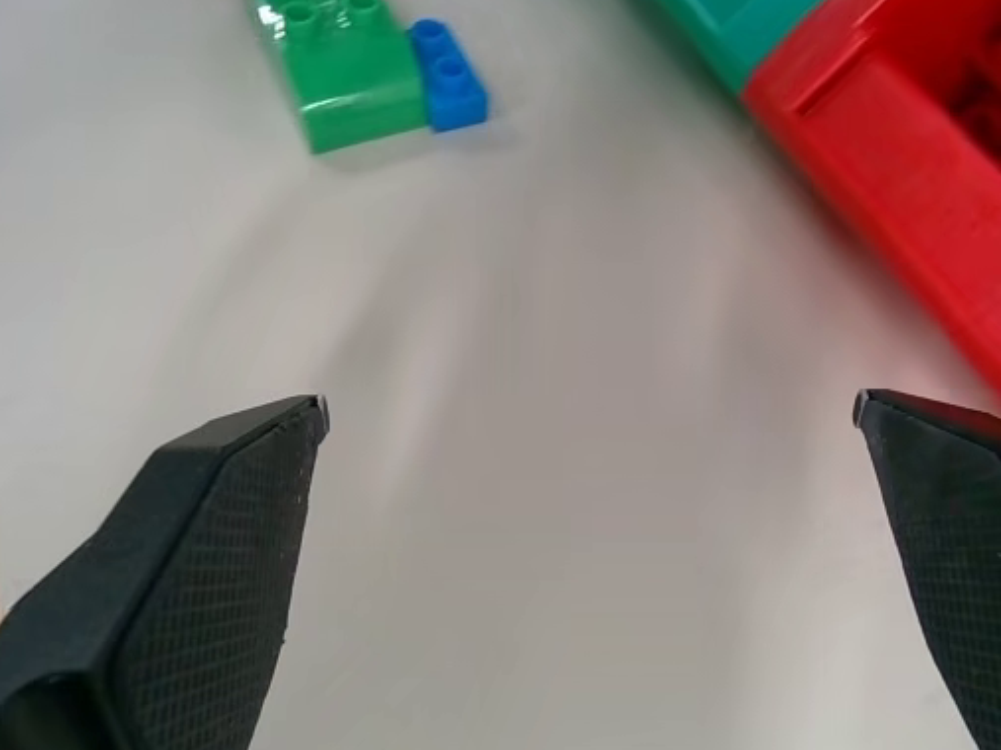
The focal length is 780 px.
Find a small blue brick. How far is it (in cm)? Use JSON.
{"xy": [455, 89], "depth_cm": 20.3}
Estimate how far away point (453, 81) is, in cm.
20.3
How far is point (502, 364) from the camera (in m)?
0.182
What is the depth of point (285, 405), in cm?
9.7
